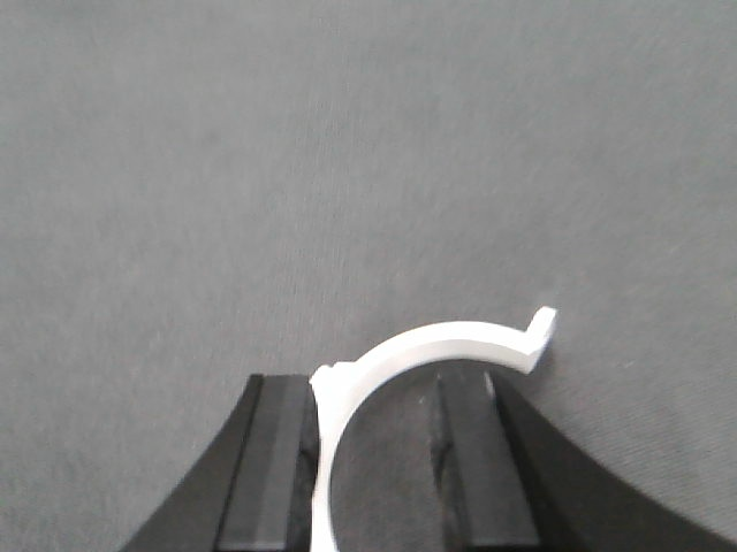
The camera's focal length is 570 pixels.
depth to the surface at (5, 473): 25.5 cm
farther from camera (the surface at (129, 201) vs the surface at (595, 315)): The surface at (129, 201)
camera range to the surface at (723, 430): 21.1 cm
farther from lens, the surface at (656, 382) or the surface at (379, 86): The surface at (379, 86)
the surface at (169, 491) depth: 23.6 cm
